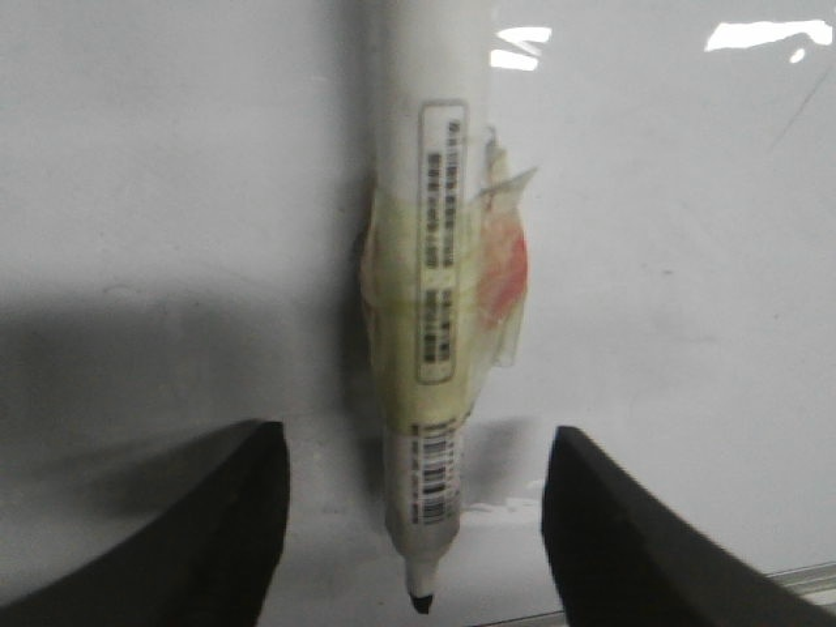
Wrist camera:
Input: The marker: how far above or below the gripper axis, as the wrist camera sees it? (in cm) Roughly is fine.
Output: Up 3 cm.
